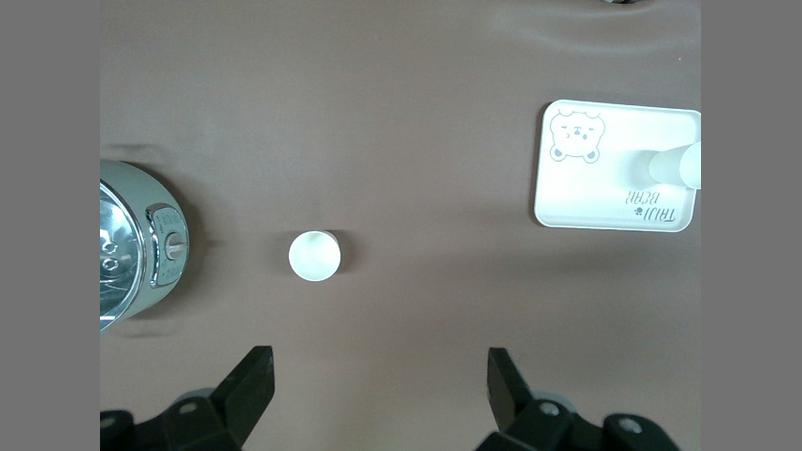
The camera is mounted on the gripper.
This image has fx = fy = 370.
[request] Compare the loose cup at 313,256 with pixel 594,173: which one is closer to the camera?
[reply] the loose cup at 313,256
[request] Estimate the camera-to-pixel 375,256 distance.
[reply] ~64.3 centimeters
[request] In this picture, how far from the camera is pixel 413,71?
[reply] ~60.7 centimeters
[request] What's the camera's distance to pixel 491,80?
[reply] ~62.0 centimeters
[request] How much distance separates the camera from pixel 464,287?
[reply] ~66.5 centimeters
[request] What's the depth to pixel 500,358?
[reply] ~13.9 centimeters
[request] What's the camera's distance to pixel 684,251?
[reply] ~69.4 centimeters
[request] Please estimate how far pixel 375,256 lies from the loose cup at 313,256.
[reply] ~12.5 centimeters
